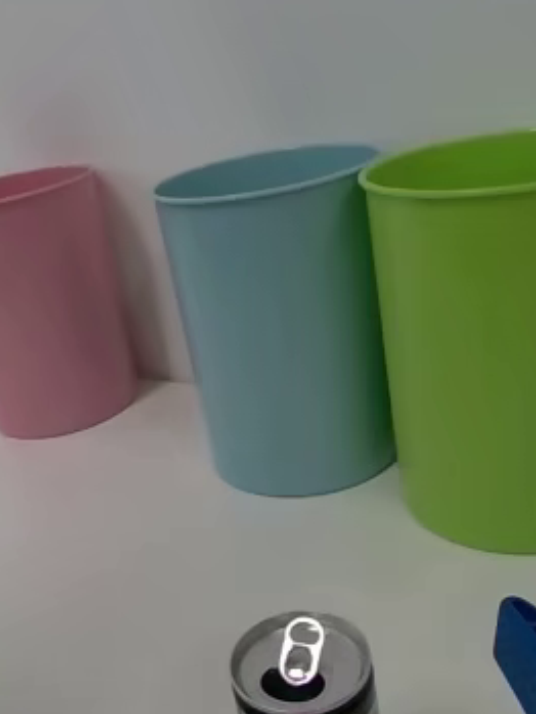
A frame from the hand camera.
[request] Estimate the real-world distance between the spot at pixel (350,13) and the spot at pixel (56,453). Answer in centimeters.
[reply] Close to 42.5 cm.
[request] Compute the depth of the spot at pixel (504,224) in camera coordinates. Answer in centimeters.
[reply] I'd say 40.9 cm.
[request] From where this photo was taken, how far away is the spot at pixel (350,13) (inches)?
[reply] 23.0 in.
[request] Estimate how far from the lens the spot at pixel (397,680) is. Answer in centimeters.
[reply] It's about 40.7 cm away.
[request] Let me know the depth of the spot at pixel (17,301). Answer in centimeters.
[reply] It's about 68.3 cm away.
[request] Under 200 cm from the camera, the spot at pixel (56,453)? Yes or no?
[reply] yes
